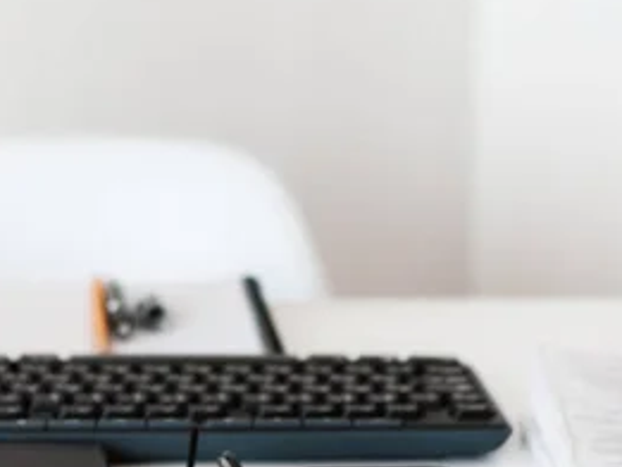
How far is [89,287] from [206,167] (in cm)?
28

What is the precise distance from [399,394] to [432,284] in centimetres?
151

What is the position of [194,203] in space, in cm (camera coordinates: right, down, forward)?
(-11, -3, 173)

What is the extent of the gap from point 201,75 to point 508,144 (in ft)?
1.35

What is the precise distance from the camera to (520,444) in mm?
1105

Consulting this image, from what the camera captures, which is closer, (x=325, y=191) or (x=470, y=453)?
(x=470, y=453)

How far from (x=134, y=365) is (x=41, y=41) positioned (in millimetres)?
1308

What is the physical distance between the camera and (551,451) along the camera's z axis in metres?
1.03

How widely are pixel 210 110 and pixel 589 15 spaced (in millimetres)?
512

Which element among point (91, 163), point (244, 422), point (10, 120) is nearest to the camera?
point (244, 422)

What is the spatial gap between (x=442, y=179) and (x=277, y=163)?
0.24 metres

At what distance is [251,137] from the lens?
248 centimetres

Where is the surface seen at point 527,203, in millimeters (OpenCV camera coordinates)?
(278, -39, 2428)

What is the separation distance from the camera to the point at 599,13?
2257mm

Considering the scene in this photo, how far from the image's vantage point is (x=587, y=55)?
229 cm

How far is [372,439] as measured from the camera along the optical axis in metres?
1.05

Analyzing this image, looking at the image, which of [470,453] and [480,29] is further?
[480,29]

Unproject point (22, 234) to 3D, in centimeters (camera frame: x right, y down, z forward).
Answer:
(-27, 0, 171)

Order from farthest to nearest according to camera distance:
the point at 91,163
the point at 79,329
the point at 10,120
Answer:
the point at 10,120 > the point at 91,163 > the point at 79,329

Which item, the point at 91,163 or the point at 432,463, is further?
the point at 91,163

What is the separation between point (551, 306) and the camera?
1.49m

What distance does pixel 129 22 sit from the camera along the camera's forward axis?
2410 millimetres

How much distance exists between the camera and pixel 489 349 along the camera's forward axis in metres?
1.34
